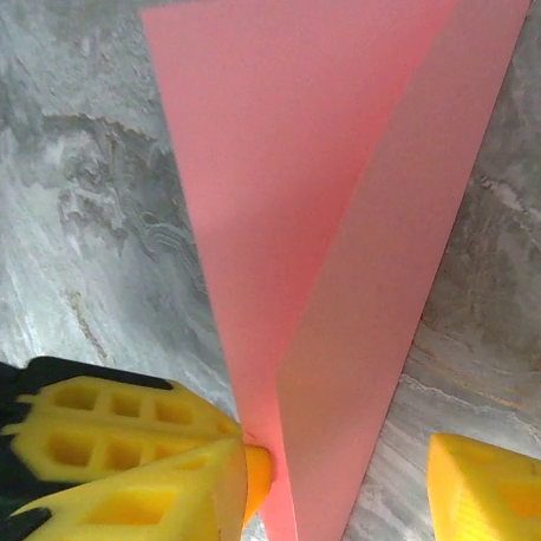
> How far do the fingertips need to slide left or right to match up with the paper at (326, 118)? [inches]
0.1 left
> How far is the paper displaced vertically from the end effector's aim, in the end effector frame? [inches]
2.3 up
